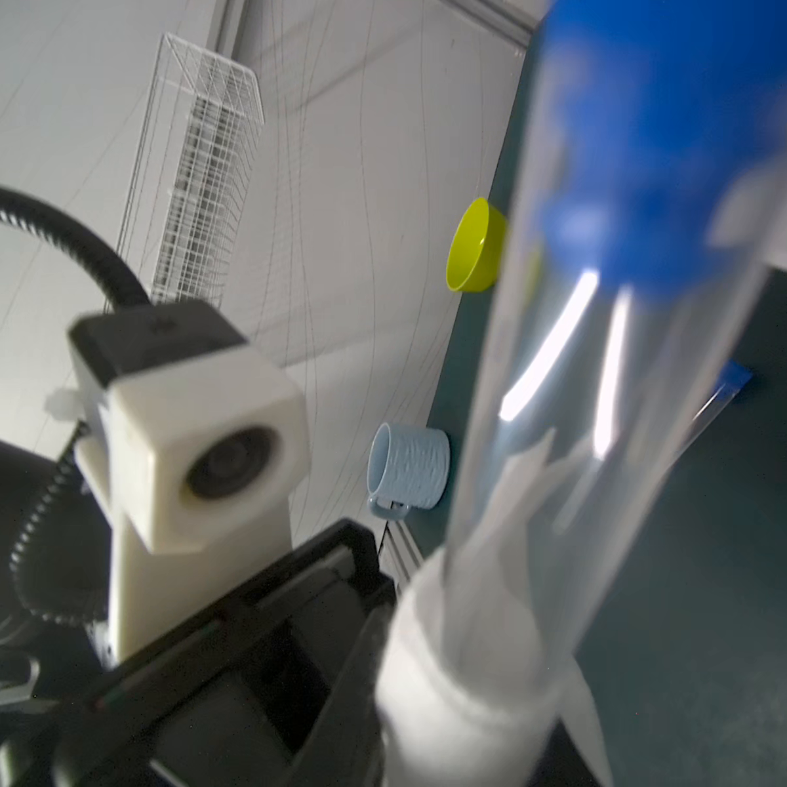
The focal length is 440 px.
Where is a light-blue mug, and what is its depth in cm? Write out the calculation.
Position in the image: (407, 465)
Edges: (367, 468), (447, 479)
Apparent span = √((447 - 367)² + (479 - 468)²) = 81 px
Actual span ≈ 10.5 cm
Depth = focal length · actual span / apparent span = 440 · 10.5 / 81 = 57.0 cm
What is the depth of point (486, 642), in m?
0.06
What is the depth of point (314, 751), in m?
0.06
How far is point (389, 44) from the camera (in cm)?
62.1
